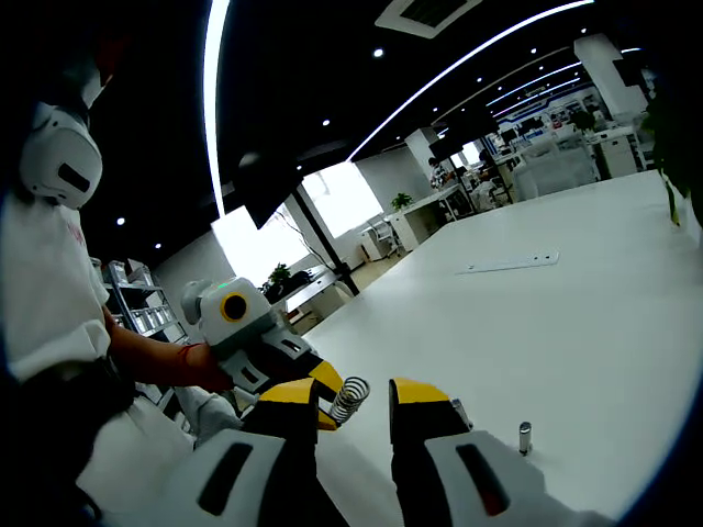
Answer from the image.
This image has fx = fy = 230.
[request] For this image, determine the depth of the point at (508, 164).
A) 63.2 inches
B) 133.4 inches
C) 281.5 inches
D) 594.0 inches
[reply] B)
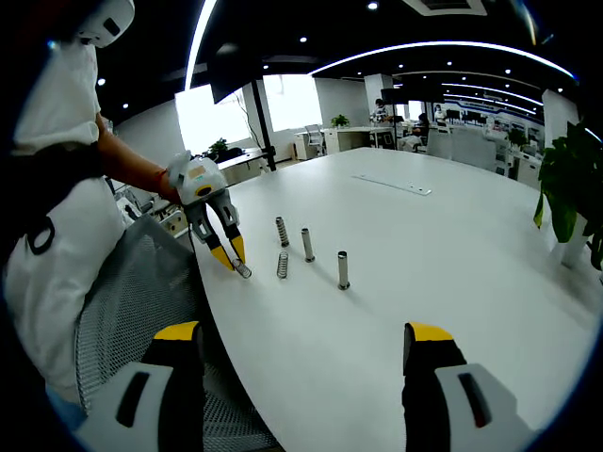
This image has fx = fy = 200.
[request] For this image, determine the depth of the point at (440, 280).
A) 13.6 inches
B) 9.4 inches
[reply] B)
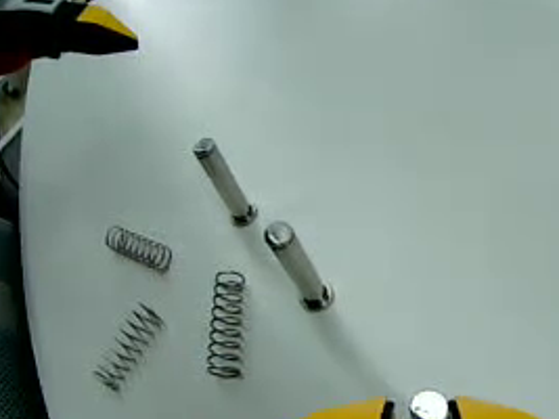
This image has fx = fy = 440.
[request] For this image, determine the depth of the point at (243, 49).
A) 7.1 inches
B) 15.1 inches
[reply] B)
